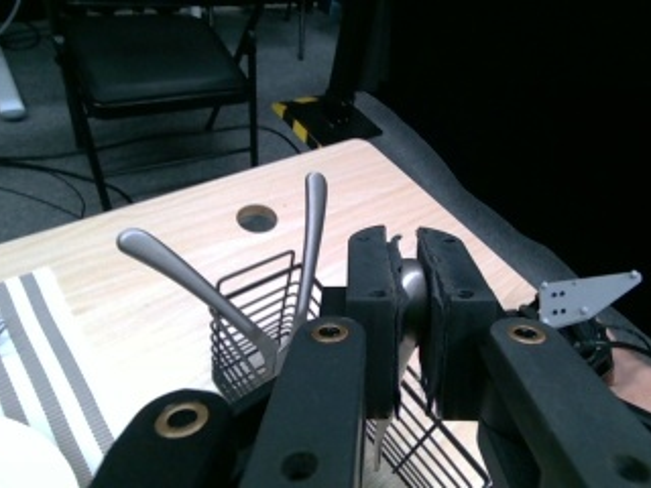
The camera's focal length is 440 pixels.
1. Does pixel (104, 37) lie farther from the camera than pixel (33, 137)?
no
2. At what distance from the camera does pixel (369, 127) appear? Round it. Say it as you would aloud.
one hundred seventy-two centimetres
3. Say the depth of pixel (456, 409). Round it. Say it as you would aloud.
eight centimetres
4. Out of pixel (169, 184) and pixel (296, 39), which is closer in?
pixel (169, 184)
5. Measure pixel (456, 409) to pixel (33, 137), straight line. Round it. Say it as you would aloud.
one hundred seventy-seven centimetres
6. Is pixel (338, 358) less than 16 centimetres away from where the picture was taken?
yes
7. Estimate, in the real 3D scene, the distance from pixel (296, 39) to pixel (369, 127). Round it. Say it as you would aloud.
ninety-three centimetres
